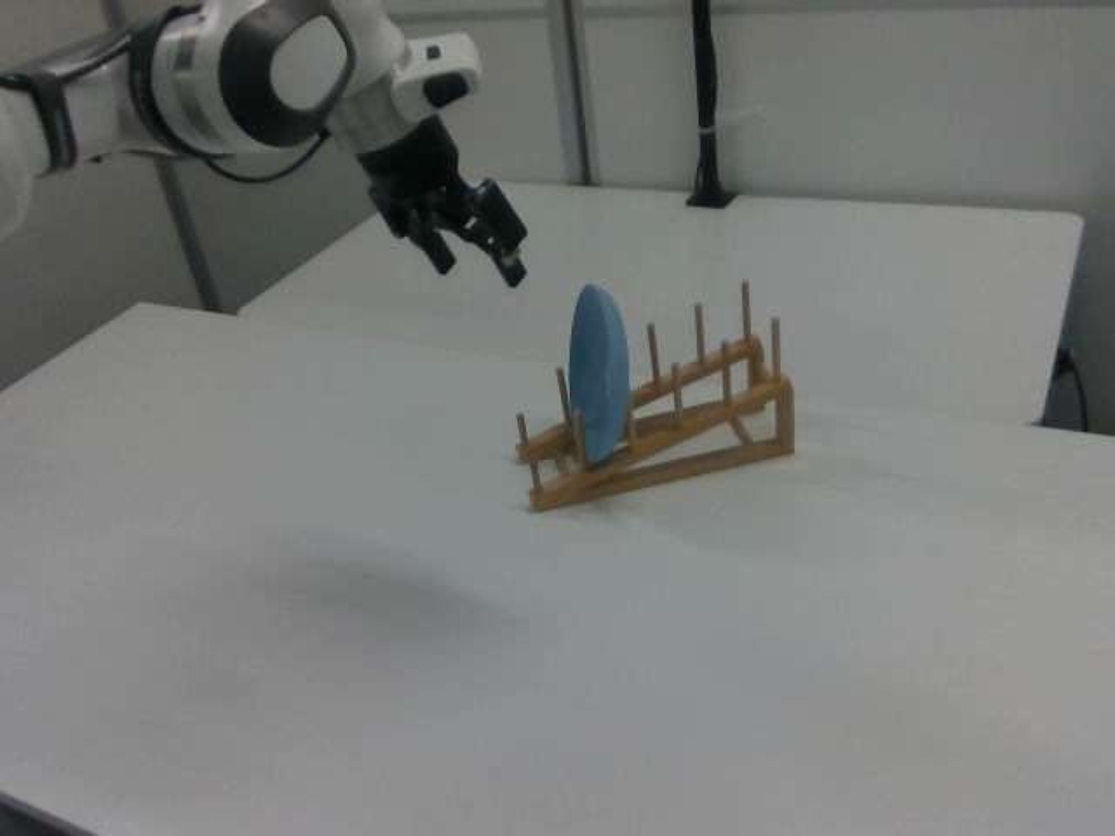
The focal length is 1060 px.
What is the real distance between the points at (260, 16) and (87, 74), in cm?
13.2
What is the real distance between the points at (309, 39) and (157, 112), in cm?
12.2
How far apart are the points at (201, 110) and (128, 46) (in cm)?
9.3
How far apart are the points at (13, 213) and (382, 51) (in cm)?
30.8
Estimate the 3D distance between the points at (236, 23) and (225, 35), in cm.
1.1
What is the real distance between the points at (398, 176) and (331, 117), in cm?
6.9
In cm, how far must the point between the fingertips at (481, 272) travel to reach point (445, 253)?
4.5
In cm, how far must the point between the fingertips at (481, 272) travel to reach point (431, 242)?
5.4
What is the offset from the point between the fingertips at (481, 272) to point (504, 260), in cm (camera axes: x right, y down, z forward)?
2.3, -0.3, -5.5
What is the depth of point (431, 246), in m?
0.96
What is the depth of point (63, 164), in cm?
70.8
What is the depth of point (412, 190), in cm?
84.9
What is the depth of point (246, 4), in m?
0.69
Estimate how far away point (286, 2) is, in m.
0.70
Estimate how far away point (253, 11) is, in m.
0.69
